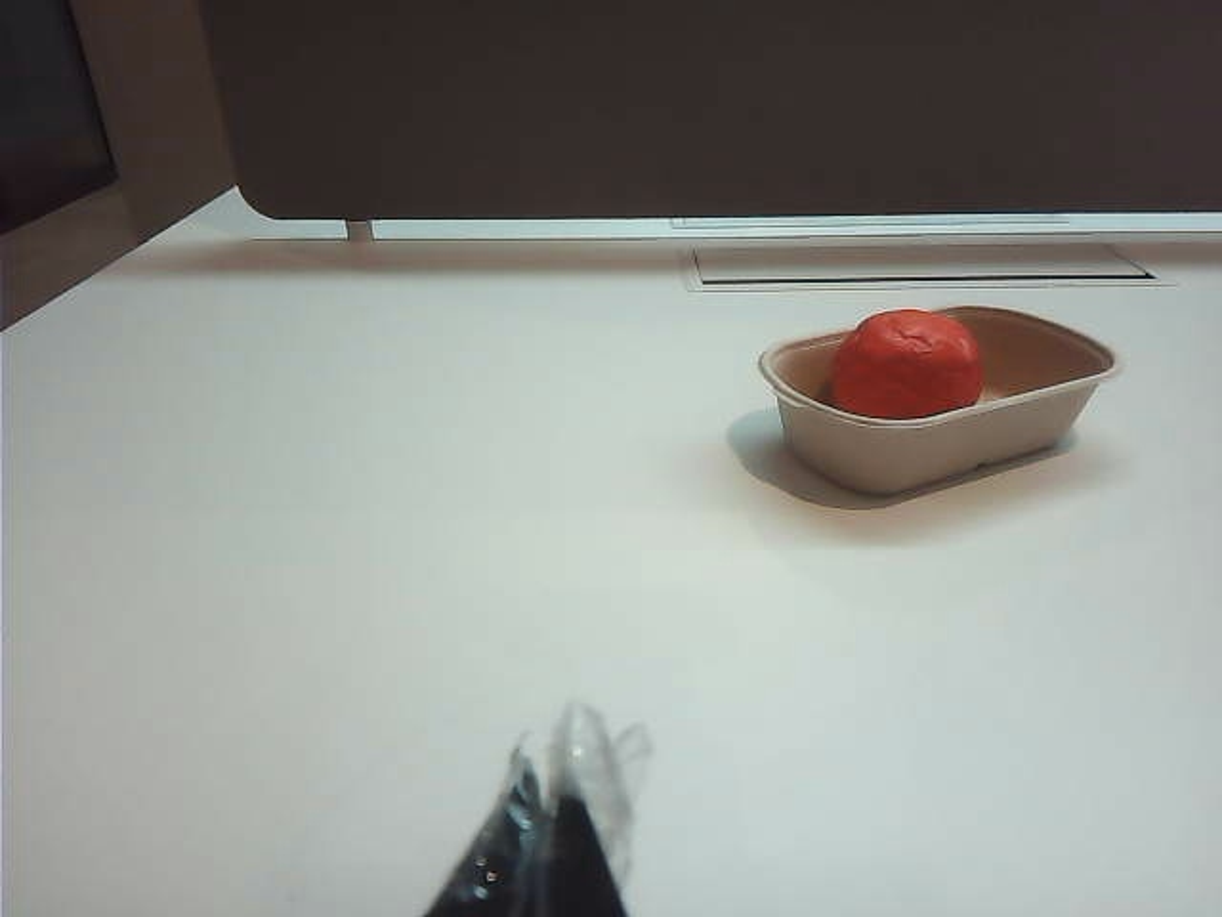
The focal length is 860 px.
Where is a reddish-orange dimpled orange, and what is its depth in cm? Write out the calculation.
Pixel: (907, 365)
Edges: (831, 364), (982, 364)
Size in the image = 982 − 831 = 151 px
True size ≈ 7.3 cm
Distance = focal length × true size ÷ size in the image = 860 × 7.3 ÷ 151 = 41.6 cm
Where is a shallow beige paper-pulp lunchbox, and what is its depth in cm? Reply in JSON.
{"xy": [955, 442], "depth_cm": 41.6}
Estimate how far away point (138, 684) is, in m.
0.324
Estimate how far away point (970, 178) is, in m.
0.797
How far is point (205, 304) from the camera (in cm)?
68.4
